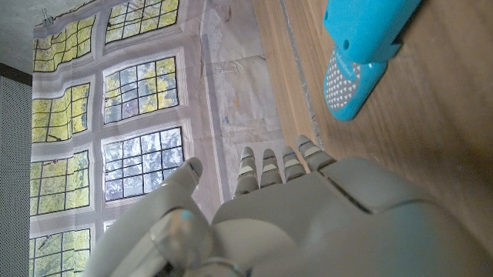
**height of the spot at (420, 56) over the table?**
Approx. 0.0 centimeters.

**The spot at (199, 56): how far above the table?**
Approx. 20.4 centimeters.

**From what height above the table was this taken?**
Approx. 9.0 centimeters.

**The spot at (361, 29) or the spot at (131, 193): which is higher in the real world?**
The spot at (131, 193).

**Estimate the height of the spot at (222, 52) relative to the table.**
Approx. 12.8 centimeters.

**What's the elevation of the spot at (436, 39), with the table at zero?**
Approx. 0.0 centimeters.

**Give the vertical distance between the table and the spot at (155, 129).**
Approx. 37.5 centimeters.

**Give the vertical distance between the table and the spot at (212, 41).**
Approx. 15.2 centimeters.

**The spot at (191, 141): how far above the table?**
Approx. 26.6 centimeters.

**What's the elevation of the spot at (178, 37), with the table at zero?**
Approx. 26.5 centimeters.

